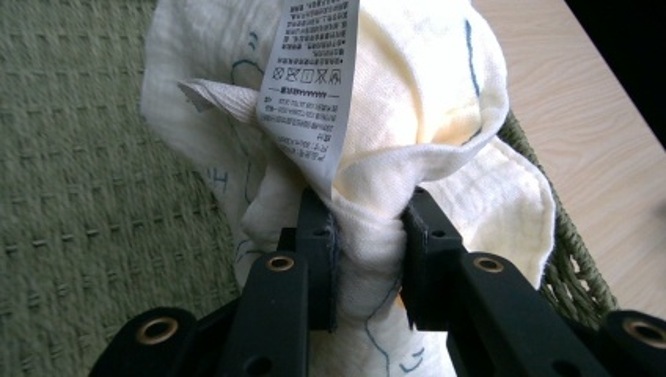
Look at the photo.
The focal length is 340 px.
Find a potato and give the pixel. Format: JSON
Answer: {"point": null}
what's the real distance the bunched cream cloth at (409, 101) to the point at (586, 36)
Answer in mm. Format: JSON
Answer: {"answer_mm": 628}
